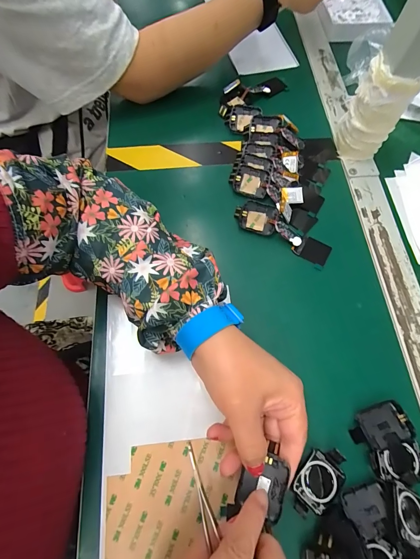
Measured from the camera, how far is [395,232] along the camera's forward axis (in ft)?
1.126

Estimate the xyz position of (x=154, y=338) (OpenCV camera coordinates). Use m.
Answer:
(-0.045, 0.048, 0.241)

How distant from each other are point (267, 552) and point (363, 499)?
0.358 feet

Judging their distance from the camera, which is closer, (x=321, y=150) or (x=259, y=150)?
(x=259, y=150)

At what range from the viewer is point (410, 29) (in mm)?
258

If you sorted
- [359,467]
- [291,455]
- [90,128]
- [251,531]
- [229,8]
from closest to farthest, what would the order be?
[251,531] → [291,455] → [359,467] → [229,8] → [90,128]

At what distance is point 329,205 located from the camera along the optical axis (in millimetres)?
353

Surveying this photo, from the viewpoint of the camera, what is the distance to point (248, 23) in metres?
0.373

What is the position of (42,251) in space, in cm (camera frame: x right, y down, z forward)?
(-12.9, -2.2, 22.8)

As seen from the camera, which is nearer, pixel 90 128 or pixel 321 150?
pixel 321 150

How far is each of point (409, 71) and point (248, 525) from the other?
404 millimetres

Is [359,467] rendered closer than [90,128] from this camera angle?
Yes

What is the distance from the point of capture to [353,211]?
0.351 meters

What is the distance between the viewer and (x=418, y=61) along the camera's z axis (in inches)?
10.85

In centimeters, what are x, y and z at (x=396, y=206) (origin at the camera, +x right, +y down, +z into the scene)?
(22.9, -9.0, 36.3)

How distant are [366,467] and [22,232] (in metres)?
0.332

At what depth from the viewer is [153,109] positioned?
0.416 metres

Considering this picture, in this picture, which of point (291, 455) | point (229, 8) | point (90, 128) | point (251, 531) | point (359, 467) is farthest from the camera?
point (90, 128)

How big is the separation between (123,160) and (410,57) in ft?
1.043

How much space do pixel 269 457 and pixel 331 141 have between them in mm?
387

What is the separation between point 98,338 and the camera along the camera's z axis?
0.299 m

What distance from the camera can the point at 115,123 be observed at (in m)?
0.406

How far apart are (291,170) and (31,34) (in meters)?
0.325
